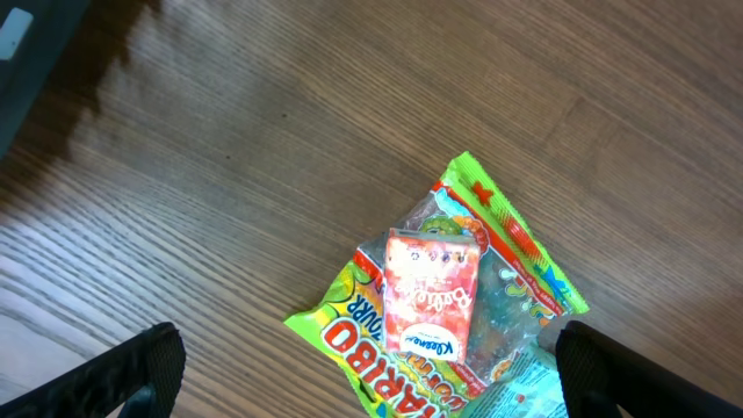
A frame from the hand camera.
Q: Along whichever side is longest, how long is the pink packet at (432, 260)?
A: 7.2 cm
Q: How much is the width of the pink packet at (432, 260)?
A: 5.1 cm
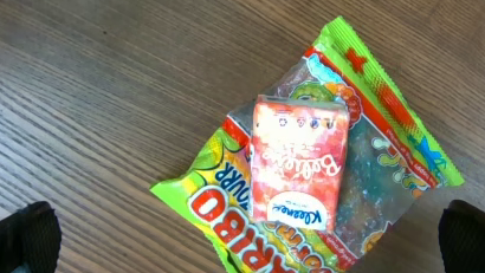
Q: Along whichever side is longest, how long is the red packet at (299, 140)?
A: 7.4 cm
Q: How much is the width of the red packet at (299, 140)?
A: 5.0 cm
